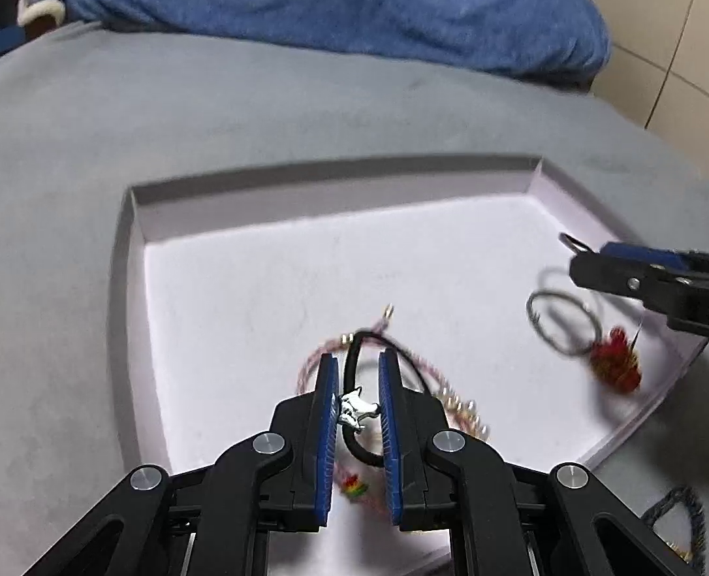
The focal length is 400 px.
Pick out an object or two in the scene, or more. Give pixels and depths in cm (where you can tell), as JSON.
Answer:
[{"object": "pearl string", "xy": [458, 406]}, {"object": "white shallow tray", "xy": [132, 292], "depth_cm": 15.0}, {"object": "black cord bracelet", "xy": [354, 358]}, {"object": "pink braided bracelet", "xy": [311, 368]}, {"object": "small silver charm", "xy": [357, 410], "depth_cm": 13.8}]

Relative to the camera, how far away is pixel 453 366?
17.2 centimetres

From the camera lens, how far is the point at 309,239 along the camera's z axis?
0.218m

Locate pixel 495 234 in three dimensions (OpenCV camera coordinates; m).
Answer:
(0.092, -0.035, 0.251)

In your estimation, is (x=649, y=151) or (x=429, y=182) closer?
(x=429, y=182)

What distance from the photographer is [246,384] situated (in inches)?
5.89

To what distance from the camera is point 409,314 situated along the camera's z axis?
0.624ft

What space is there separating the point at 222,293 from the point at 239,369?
43 mm

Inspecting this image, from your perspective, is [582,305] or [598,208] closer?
[582,305]

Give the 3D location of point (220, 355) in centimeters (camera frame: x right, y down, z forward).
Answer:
(-5.5, 2.8, 15.6)

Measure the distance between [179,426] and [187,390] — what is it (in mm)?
16

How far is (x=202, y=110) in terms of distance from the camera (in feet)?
1.106

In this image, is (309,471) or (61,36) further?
(61,36)

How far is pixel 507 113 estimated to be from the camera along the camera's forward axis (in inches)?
19.89

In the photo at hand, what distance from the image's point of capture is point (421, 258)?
222 millimetres

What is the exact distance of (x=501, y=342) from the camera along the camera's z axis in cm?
18.7

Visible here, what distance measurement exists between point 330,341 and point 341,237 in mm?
73

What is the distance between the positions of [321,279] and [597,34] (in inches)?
39.50
